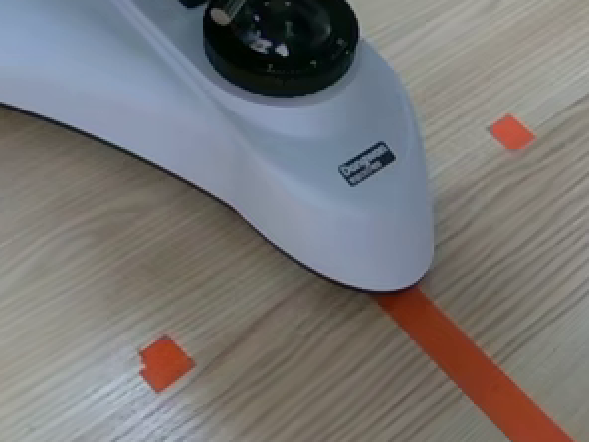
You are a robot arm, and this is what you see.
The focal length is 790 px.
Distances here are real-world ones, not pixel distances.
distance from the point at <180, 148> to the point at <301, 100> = 6.1 centimeters
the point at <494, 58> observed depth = 44.2 centimeters
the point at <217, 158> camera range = 32.8 centimeters
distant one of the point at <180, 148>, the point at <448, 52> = The point at <448, 52>
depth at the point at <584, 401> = 32.7 centimeters
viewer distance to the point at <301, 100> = 31.2 centimeters
